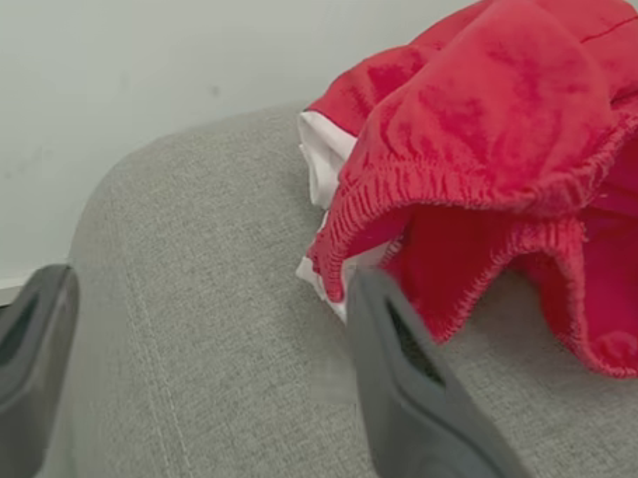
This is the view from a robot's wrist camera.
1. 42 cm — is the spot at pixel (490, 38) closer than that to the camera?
Yep.
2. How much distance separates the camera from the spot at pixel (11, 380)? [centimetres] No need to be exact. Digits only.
8
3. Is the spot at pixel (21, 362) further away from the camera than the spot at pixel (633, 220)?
Nope.
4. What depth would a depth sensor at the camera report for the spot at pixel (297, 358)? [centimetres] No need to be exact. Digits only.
25
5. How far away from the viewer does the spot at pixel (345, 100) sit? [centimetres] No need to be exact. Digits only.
30
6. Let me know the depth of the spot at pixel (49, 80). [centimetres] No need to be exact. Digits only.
58
